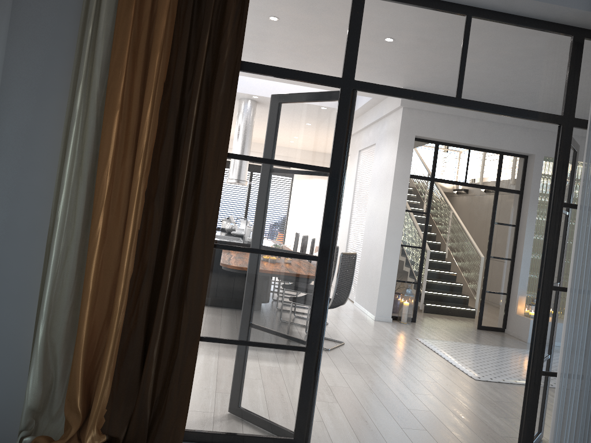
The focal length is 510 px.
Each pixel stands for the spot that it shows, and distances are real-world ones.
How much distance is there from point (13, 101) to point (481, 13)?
2.63 meters

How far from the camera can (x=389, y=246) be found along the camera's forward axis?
7303mm

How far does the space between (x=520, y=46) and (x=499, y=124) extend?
15.5 ft

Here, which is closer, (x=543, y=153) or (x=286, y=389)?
(x=286, y=389)

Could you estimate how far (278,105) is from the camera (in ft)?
9.55

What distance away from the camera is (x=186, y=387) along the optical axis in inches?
94.8

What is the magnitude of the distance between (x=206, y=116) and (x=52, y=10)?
3.07 ft

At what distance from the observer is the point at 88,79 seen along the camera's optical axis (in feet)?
8.26

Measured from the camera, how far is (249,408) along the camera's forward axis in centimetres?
289

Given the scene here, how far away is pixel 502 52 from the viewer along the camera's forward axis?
10.1ft

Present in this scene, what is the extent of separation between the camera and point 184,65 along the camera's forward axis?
2527 mm

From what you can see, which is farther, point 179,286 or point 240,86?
point 240,86

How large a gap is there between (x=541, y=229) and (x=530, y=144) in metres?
1.30

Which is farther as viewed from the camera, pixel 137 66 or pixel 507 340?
pixel 507 340

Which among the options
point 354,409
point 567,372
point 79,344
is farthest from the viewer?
point 354,409

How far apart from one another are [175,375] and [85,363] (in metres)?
0.44

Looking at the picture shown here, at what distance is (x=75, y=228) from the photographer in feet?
8.15

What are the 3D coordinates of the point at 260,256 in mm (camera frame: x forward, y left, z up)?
(2898, 198, -277)

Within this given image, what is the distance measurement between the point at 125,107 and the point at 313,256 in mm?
1283

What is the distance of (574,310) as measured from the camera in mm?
2849

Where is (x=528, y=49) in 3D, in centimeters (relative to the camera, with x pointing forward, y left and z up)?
(310, -142, 96)

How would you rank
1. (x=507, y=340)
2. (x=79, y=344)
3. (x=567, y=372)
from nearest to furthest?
(x=79, y=344)
(x=567, y=372)
(x=507, y=340)

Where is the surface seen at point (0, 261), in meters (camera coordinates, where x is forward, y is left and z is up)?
(2.52, 1.45, -0.26)
